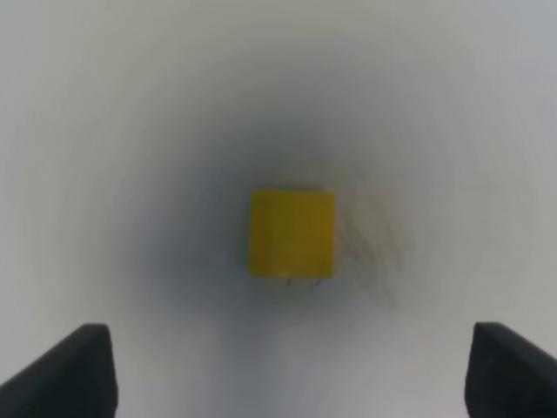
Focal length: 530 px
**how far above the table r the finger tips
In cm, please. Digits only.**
16.4

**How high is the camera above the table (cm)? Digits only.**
28.9

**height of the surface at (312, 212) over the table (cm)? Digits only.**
3.7

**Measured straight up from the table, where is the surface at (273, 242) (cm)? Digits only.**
3.7

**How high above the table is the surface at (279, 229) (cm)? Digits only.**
3.8

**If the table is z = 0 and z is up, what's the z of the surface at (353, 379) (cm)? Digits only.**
0.0

